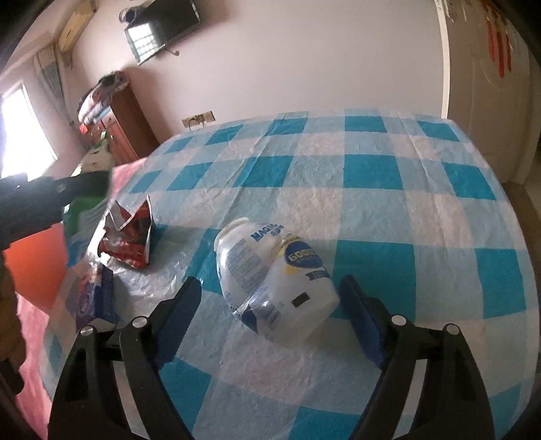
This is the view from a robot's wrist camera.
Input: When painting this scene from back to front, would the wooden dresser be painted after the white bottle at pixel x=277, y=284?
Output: no
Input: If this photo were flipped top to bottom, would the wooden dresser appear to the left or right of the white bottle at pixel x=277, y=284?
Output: left
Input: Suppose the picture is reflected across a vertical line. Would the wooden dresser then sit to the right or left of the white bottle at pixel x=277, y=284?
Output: right
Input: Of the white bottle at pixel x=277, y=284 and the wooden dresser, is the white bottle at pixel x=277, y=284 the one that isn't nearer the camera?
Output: no
